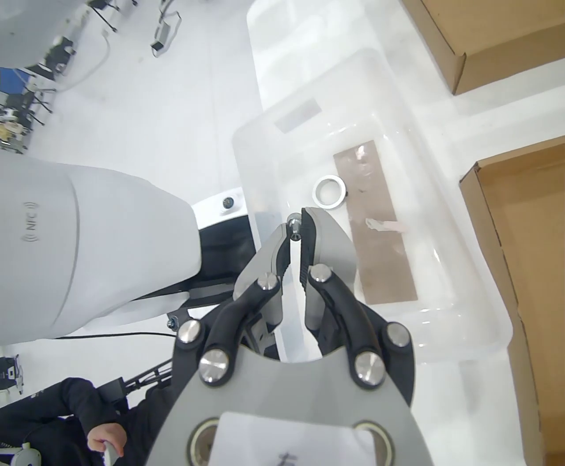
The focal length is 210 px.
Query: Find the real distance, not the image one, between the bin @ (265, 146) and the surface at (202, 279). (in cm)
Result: Roughly 61.1 cm
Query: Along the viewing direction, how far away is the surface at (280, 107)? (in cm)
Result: Roughly 25.7 cm
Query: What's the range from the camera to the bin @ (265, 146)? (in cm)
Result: Roughly 31.1 cm
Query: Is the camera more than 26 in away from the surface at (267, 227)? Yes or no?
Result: No
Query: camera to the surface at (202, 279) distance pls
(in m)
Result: Roughly 0.755 m
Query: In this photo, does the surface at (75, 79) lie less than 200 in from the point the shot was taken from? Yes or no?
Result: Yes
